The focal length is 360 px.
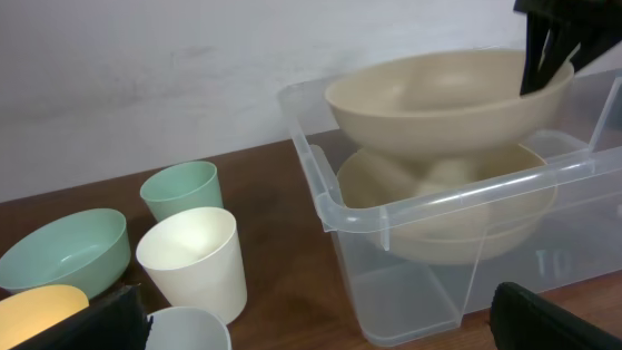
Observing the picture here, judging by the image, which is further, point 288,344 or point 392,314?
point 288,344

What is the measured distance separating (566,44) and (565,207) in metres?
0.137

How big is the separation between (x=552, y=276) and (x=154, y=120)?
0.559 m

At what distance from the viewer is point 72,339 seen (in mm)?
70

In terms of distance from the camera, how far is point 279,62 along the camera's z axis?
1.875 ft

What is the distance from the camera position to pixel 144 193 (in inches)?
14.35

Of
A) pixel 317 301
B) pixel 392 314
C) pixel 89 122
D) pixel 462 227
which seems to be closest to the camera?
pixel 462 227

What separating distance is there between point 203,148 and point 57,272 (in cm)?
27.8

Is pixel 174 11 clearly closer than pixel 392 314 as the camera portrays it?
No

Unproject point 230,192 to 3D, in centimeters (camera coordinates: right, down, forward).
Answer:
(-11.1, 2.4, 50.7)

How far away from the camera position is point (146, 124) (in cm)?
57.9

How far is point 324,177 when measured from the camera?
0.737 feet

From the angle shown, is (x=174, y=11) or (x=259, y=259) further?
(x=174, y=11)

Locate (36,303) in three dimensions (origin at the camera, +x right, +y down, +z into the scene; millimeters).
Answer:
(-233, 109, 311)

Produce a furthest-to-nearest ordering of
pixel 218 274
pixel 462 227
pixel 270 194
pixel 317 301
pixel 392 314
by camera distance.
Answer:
pixel 270 194 → pixel 317 301 → pixel 218 274 → pixel 392 314 → pixel 462 227

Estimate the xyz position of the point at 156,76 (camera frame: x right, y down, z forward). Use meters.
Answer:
(-0.233, -0.148, 0.549)

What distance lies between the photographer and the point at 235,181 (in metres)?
0.531

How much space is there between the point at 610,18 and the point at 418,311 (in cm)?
25.7

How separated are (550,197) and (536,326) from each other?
172 millimetres

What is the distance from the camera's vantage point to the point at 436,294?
9.70 inches

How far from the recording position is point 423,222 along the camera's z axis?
20.2cm

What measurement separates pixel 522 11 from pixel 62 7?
555 millimetres

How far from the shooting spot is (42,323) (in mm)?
312
